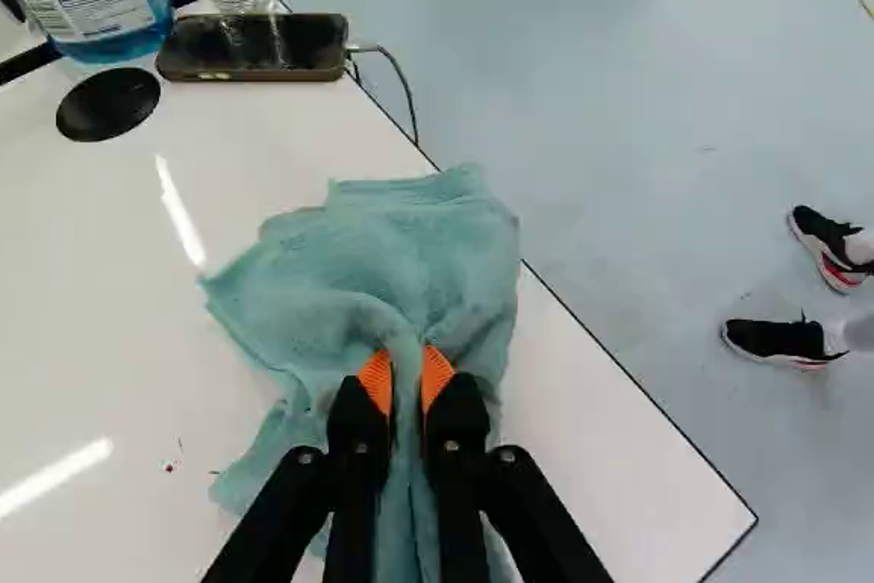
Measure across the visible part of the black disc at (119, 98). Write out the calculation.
True size ≈ 9.0 cm
Opposite edges: (61, 131), (156, 78)
Apparent size = sqrt((156 - 61)^2 + (131 - 78)^2) = 109 px
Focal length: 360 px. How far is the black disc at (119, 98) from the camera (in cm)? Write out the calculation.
Distance from the camera = focal length * true size / apparent size = 360 * 9.0 / 109 = 29.7 cm
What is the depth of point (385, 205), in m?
0.19
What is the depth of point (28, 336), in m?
0.23
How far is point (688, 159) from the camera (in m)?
1.30
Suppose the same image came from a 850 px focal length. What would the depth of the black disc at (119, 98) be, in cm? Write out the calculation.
Distance from the camera = focal length * true size / apparent size = 850 * 9.0 / 109 = 70.2 cm
